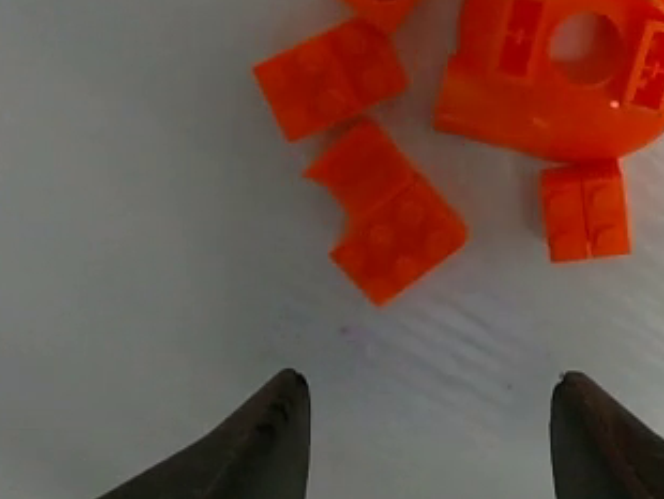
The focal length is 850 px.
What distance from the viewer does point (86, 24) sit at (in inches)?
7.03

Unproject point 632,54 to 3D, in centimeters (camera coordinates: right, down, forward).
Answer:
(5.2, -3.4, 14.1)

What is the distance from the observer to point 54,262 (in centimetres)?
20.0

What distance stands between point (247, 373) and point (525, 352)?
65 millimetres

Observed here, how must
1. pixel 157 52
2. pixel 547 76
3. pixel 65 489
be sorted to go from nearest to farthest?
1. pixel 547 76
2. pixel 157 52
3. pixel 65 489

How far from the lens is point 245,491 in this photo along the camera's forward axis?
9.7cm

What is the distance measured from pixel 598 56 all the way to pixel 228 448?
0.321 ft

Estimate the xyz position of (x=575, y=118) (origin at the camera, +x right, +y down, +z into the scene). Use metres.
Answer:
(0.046, -0.025, 0.155)

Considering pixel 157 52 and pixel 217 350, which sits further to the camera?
pixel 217 350

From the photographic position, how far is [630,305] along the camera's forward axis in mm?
173

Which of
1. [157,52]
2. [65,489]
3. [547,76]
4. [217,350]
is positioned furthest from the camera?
[65,489]

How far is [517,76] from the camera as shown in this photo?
146mm

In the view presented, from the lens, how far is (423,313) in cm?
18.4

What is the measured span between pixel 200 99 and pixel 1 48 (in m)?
0.04

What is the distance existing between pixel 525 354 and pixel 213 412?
0.249 feet

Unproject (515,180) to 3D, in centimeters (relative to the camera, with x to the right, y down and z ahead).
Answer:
(3.7, -1.4, 16.9)

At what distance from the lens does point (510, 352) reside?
183 mm

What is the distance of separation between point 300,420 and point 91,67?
0.296 feet

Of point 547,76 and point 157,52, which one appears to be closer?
point 547,76

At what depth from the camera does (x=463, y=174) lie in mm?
171

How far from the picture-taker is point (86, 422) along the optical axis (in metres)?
0.21

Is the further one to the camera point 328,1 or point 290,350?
point 290,350

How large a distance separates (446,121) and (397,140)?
12mm
